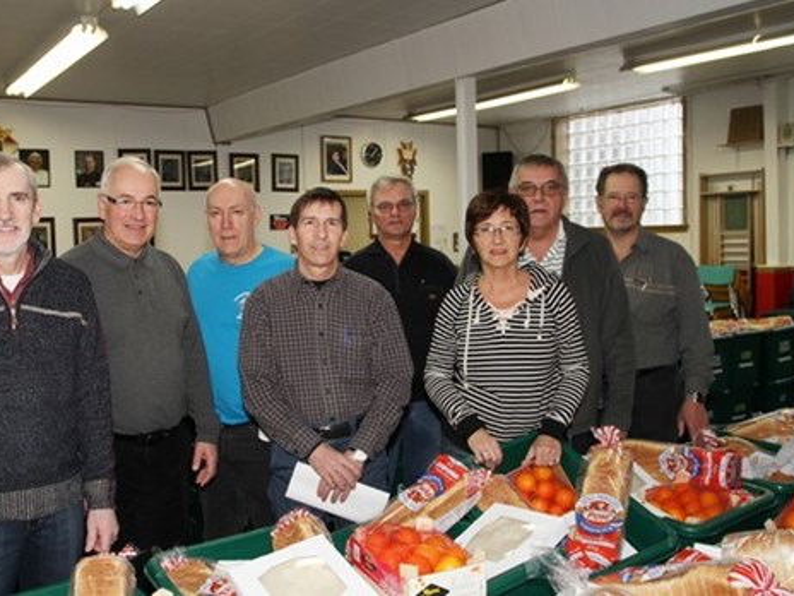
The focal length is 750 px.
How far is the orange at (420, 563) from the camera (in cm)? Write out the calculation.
Edges: (401, 563), (436, 563)
True size ≈ 5.7 cm
Size in the image = 436 - 401 = 35 px
Depth = focal length · true size / size in the image = 750 · 5.7 / 35 = 122.1 cm
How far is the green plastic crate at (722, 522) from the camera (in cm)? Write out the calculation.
Edges: (677, 537), (776, 496)
True size ≈ 22.9 cm
Size in the image = √((776 - 677)² + (537 - 496)²) = 107 px
Depth = focal length · true size / size in the image = 750 · 22.9 / 107 = 160.5 cm
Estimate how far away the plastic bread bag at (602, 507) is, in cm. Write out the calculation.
Edges: (611, 426), (590, 571)
True size ≈ 27.2 cm
Size in the image = √((611 - 590)² + (571 - 426)²) = 147 px
Depth = focal length · true size / size in the image = 750 · 27.2 / 147 = 138.8 cm
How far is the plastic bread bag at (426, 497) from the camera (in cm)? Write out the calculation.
Edges: (374, 522), (490, 472)
True size ≈ 25.6 cm
Size in the image = √((490 - 374)² + (522 - 472)²) = 126 px
Depth = focal length · true size / size in the image = 750 · 25.6 / 126 = 152.4 cm
